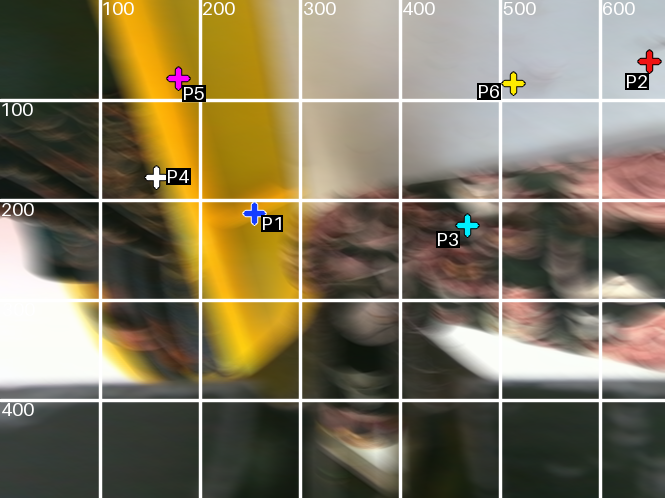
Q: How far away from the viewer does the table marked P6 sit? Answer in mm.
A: 124
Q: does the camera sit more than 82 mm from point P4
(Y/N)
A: Y
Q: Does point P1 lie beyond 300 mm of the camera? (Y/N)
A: N
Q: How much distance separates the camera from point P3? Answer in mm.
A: 148
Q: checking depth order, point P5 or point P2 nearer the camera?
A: point P2
